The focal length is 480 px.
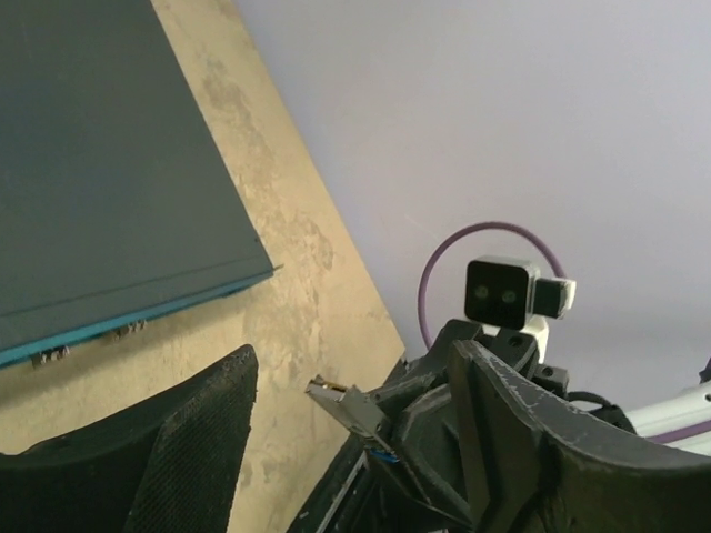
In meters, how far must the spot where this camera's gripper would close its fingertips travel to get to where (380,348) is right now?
0.519

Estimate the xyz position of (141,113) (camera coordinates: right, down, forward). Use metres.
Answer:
(-0.161, -0.115, 0.371)

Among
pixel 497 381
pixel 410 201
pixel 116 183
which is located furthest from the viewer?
pixel 410 201

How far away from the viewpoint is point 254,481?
0.375 m

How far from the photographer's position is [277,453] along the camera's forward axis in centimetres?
40.8

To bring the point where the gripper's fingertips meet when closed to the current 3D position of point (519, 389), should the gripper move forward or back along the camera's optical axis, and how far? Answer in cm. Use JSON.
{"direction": "back", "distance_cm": 4.8}

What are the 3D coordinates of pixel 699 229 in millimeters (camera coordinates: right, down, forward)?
(434, -47, 570)

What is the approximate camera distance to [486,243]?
677 mm

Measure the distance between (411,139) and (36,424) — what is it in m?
0.555

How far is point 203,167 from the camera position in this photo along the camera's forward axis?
40.8cm

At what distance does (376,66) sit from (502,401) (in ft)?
2.168

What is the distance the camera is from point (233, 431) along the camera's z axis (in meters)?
0.123

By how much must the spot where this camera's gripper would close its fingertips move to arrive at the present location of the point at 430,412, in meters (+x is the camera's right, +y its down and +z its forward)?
(0.028, 0.031, 0.036)

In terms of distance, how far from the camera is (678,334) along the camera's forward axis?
60.8 cm

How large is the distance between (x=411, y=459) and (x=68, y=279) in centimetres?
20.8

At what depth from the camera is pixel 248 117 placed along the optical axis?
60.3 centimetres

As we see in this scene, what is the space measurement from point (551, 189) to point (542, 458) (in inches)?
24.36

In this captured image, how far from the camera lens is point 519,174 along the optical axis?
63.9 centimetres

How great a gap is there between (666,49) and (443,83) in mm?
271

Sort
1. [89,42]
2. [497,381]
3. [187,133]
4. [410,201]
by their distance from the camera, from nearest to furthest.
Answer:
[497,381], [89,42], [187,133], [410,201]

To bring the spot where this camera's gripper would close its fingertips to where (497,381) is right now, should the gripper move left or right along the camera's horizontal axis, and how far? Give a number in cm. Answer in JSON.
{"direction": "right", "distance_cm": 3.0}

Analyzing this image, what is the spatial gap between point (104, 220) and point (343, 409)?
22.3 cm

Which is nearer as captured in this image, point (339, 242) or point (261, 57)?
point (339, 242)

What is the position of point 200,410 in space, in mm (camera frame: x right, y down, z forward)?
(-32, 30, 100)

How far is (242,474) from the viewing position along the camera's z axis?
1.208ft

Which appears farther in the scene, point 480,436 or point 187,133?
point 187,133

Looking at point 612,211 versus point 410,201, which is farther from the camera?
point 410,201
